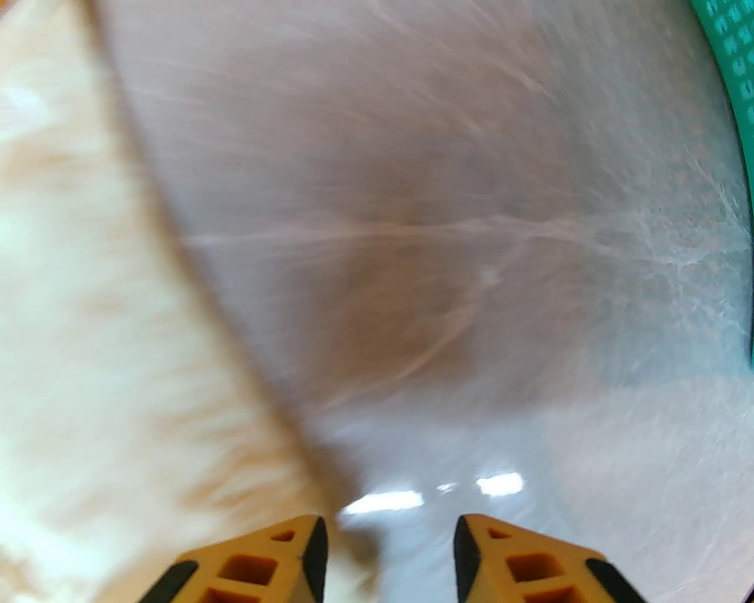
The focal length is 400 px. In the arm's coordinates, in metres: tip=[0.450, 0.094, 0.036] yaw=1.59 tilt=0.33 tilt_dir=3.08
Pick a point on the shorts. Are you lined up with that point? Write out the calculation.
Shorts: pixel (89, 294)
Spot straight below the gripper: (384, 466)
Error right in the picture ~ -0.102 m
Error up in the picture ~ 0.057 m
Picture right, in the arm's axes = (cos(yaw), sin(yaw)) = (cos(1.59), sin(1.59)) = (-0.019, 1.000)
Picture up, in the arm's axes = (-sin(yaw), cos(yaw)) = (-1.000, -0.019)
Move = error right * picture right + error up * picture up = -0.102 * (-0.019, 1.000) + 0.057 * (-1.000, -0.019) = (-0.055, -0.103) m
Target = tip + move = (0.450, 0.094) + (-0.055, -0.103) = (0.395, -0.009) m
Distance to move = sqrt((-0.055)**2 + (-0.103)**2) = 0.117 m
Lined up (within 0.02 m)? 0.117 >= 0.02, so no
